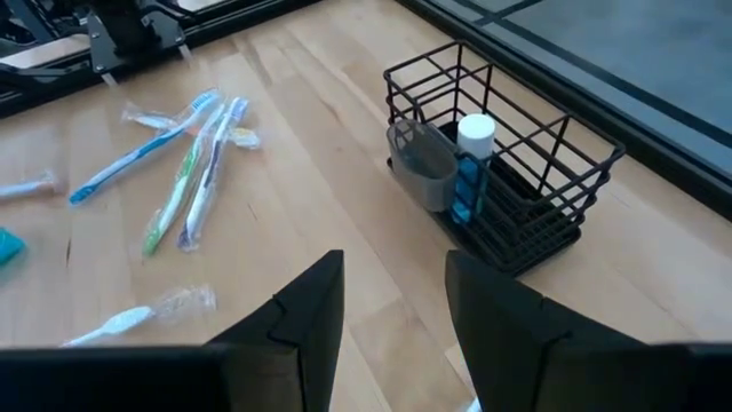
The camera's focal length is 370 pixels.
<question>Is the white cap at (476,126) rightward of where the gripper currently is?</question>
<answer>Yes.</answer>
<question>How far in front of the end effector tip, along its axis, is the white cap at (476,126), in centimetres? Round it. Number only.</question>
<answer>14</answer>
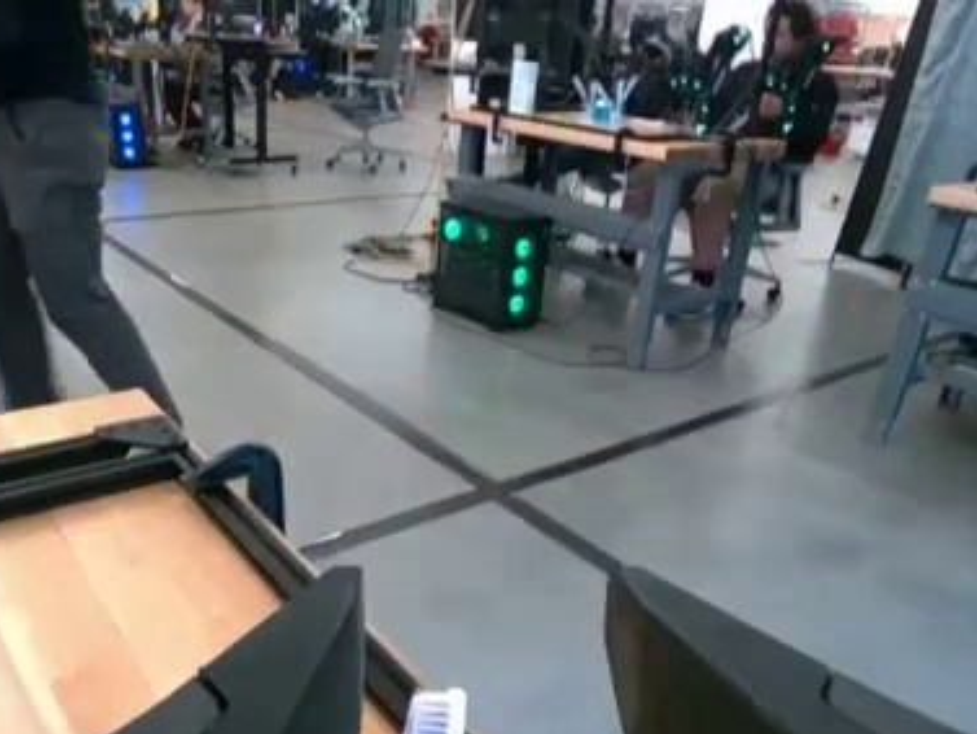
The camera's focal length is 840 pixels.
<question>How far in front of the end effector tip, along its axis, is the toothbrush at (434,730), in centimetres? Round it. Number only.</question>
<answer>10</answer>
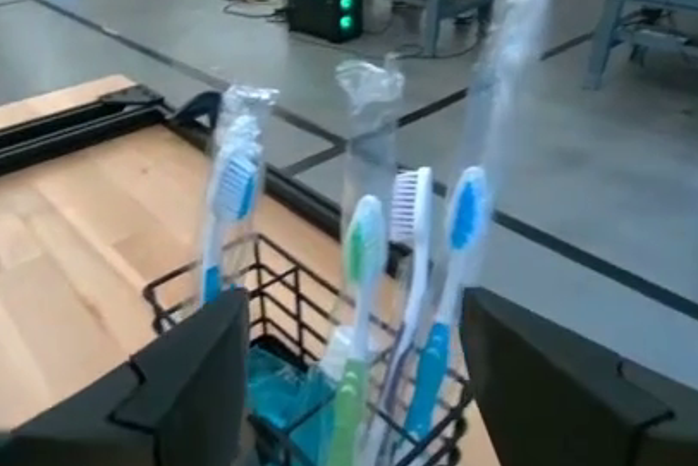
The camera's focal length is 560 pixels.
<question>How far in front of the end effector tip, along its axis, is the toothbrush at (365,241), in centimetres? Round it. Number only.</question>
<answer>8</answer>
